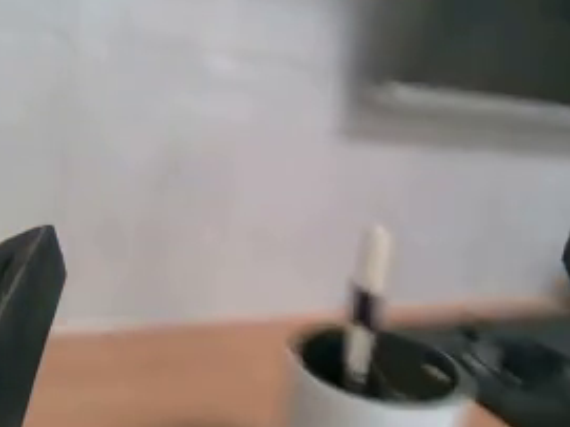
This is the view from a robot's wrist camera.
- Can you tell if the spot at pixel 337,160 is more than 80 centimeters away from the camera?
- Yes.
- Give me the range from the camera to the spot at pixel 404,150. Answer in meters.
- Roughly 1.100 meters.
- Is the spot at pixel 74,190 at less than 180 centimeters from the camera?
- Yes.
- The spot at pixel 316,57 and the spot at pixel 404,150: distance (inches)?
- Roughly 9.1 inches.
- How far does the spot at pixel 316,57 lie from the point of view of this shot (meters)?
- Roughly 0.963 meters.
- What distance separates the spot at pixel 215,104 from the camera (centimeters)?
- Roughly 91.1 centimeters.
